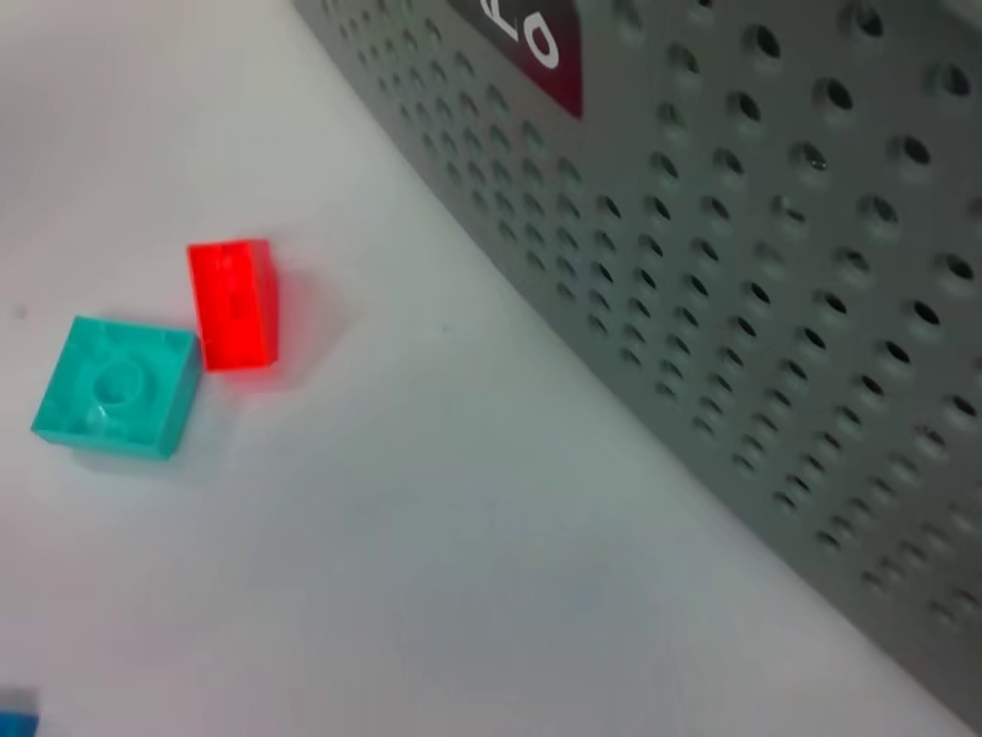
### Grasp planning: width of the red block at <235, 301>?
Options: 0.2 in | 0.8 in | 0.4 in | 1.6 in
0.8 in

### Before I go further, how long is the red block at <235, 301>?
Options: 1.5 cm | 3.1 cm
3.1 cm

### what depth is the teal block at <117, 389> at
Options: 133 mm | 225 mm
225 mm

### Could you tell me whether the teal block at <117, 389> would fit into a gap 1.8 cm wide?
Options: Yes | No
No

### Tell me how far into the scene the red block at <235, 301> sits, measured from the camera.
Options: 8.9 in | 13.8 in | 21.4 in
8.9 in

